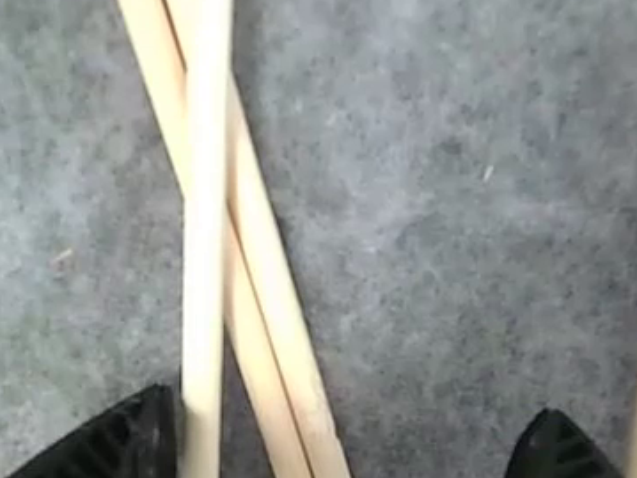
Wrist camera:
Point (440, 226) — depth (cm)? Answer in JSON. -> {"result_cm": 12.9}
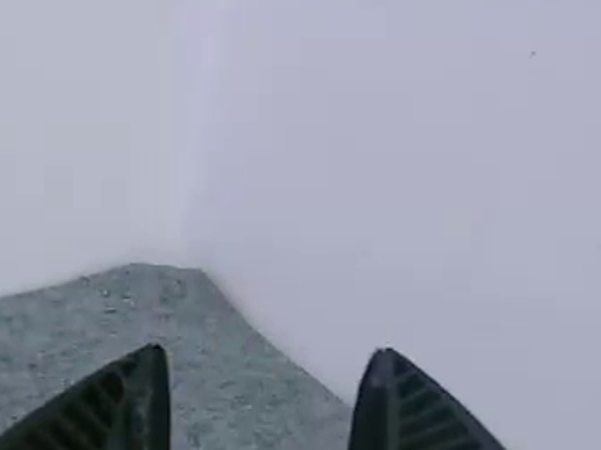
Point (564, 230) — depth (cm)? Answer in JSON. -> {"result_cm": 40.2}
